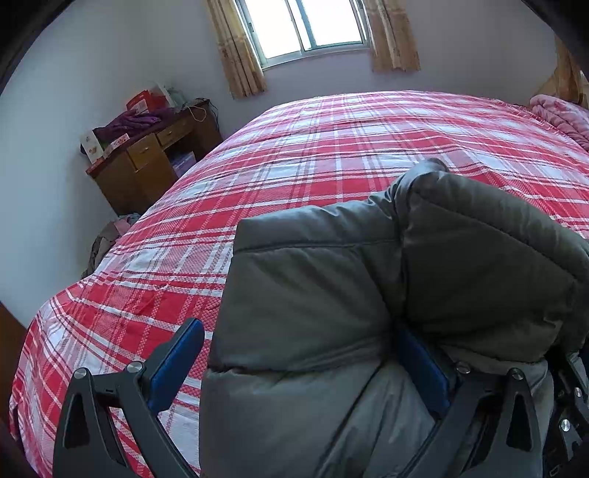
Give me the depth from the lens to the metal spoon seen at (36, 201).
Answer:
I don't see a metal spoon.
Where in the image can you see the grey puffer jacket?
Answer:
(331, 293)
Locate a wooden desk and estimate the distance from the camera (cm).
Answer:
(147, 166), 112.1 cm
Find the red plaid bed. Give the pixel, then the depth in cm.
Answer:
(331, 147), 34.2 cm
